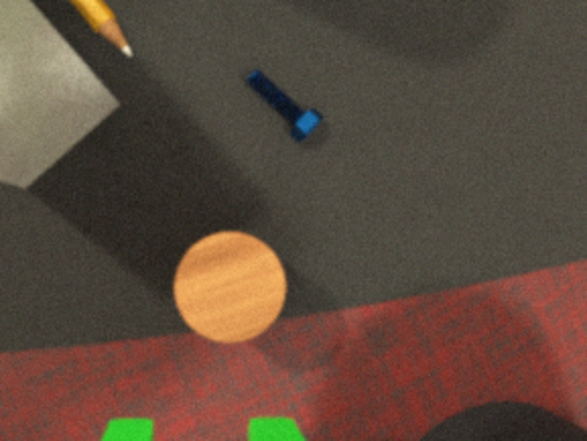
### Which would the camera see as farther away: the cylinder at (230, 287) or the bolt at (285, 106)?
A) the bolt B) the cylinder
A) the bolt

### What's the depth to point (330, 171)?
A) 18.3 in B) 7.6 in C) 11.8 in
B) 7.6 in

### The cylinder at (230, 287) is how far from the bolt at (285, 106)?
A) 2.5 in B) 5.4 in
A) 2.5 in

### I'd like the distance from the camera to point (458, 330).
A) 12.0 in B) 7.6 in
B) 7.6 in

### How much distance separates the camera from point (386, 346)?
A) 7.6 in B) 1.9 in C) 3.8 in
A) 7.6 in

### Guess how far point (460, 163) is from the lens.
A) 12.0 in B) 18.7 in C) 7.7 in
C) 7.7 in

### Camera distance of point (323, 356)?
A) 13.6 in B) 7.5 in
B) 7.5 in

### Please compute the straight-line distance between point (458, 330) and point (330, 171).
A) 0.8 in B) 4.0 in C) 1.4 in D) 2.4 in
D) 2.4 in

